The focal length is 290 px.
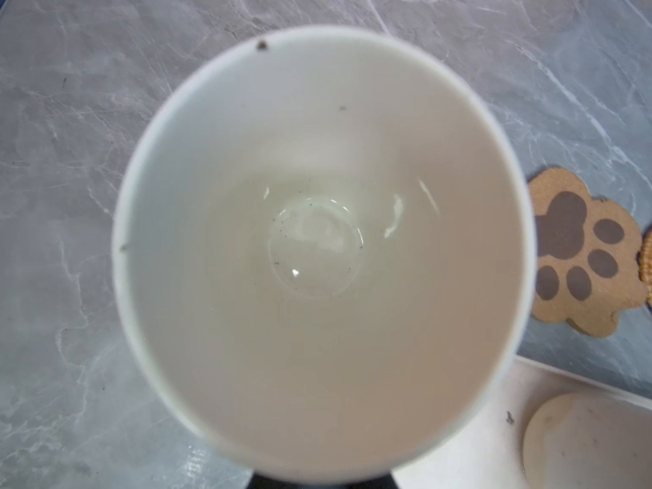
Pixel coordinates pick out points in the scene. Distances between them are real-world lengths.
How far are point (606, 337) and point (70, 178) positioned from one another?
1.447 ft

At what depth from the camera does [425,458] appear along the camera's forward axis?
205mm

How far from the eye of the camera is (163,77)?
24.6 cm

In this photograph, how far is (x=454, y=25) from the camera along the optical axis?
10.61 inches

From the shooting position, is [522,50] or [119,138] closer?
[119,138]

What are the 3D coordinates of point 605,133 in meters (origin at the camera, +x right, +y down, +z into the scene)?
(0.250, -0.093, 0.259)

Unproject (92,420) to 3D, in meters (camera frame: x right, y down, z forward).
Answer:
(-0.164, 0.115, 0.202)

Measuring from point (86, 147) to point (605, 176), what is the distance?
0.440 meters

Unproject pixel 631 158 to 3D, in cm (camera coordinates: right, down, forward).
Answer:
(26.9, -7.1, 25.7)

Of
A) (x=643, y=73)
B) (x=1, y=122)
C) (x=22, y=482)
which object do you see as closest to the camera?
(x=22, y=482)

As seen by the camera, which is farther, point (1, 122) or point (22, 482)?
point (1, 122)

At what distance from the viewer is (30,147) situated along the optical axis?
230mm

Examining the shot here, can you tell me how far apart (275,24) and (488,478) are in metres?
0.379

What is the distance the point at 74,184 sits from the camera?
8.94 inches

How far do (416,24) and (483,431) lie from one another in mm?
324

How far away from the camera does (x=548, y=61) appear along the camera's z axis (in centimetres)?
26.9

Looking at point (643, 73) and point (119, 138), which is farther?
point (643, 73)

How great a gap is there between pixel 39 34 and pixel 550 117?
0.461 m

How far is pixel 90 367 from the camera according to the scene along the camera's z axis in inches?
8.15

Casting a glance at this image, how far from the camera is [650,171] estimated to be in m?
0.256

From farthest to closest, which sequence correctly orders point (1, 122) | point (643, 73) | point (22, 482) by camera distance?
point (643, 73) → point (1, 122) → point (22, 482)

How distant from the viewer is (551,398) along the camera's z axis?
0.215 metres

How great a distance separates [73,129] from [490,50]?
14.70 inches
